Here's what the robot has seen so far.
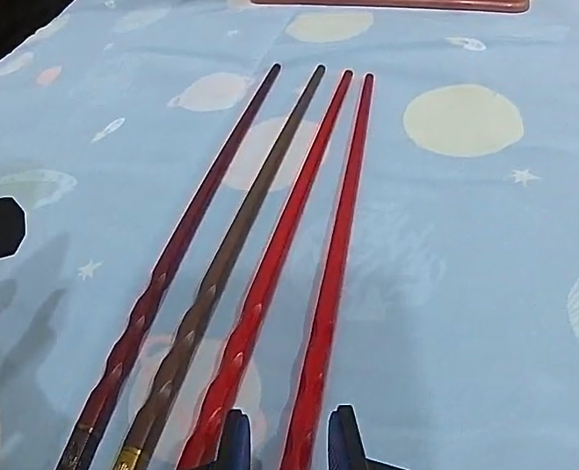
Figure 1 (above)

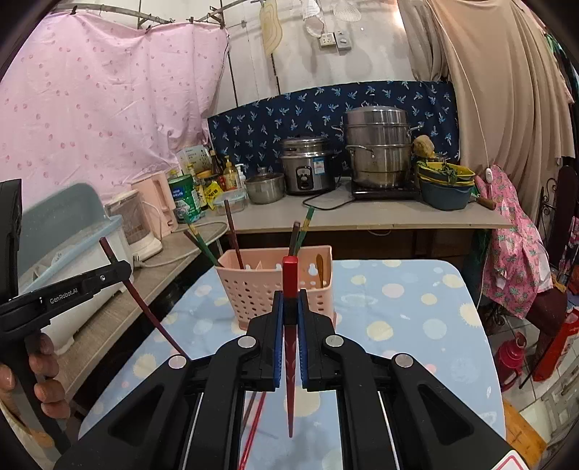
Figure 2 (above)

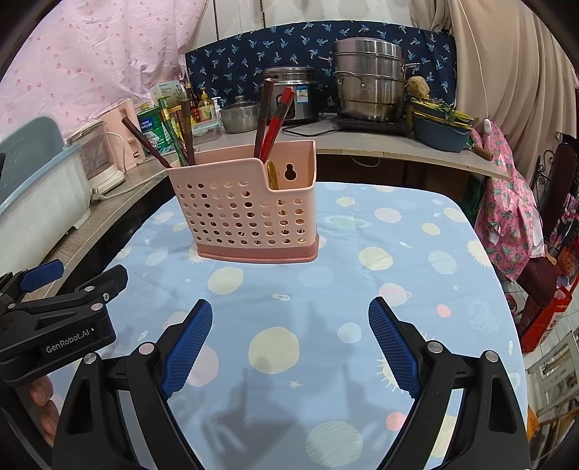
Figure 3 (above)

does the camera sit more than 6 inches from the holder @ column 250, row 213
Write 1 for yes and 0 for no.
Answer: 1
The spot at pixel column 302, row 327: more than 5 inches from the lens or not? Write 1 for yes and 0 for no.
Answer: 1
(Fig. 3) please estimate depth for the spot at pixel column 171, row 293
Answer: 10.7 inches
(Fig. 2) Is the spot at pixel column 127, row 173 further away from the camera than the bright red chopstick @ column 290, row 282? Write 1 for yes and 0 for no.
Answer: 1
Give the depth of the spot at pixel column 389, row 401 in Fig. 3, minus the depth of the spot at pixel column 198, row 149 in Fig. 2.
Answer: -40.5 inches
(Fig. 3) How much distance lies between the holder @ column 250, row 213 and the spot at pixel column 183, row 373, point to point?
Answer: 8.5 inches
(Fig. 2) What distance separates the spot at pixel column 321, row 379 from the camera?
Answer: 2.5 inches
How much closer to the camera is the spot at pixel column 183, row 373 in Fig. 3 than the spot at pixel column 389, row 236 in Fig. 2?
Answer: 27.4 inches
